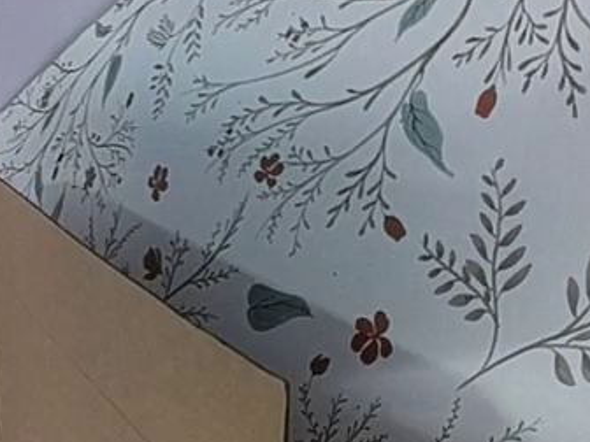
Could you check if point x=151, y=18 is closer to the camera than 20 cm? Write 1 for yes and 0 for no.
Answer: 0
Could you check if point x=151, y=28 is closer to the camera than 80 cm? Write 1 for yes and 0 for no.
Answer: 1
Could you check if point x=72, y=386 is closer to the camera than 17 cm? Write 1 for yes and 0 for no.
Answer: 0
Could you check if point x=280, y=342 is closer to the camera than 11 cm? Write 1 for yes and 0 for no.
Answer: 0
